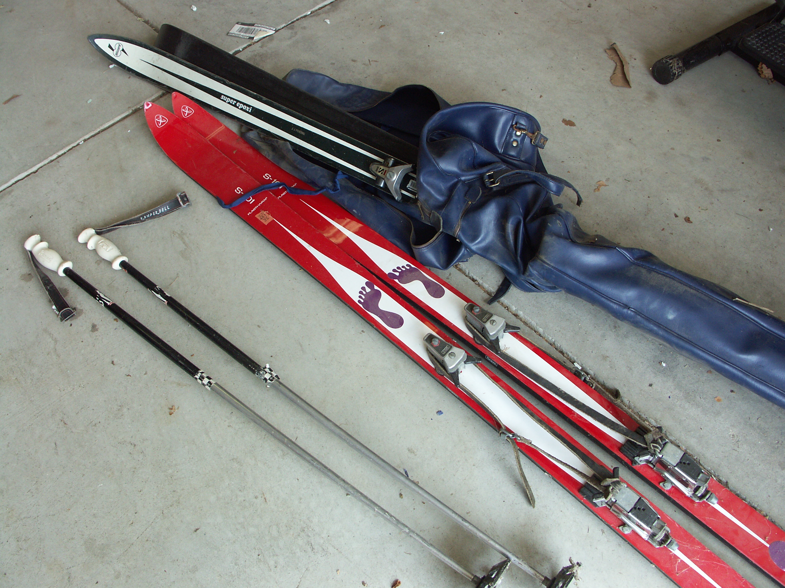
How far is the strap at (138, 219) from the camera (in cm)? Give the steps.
Opposite edges: (99, 234), (187, 197)
Real size ≈ 19.4 cm
Apparent size = √((187 - 99)² + (234 - 197)²) = 95 px
Focal length ≈ 640 px
Distance = focal length · real size / apparent size = 640 · 19.4 / 95 = 130.7 cm
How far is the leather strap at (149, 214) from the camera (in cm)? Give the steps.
Opposite edges: (98, 234), (188, 197)
Real size ≈ 19.6 cm
Apparent size = √((188 - 98)² + (234 - 197)²) = 97 px
Distance = focal length · real size / apparent size = 640 · 19.6 / 97 = 129.3 cm
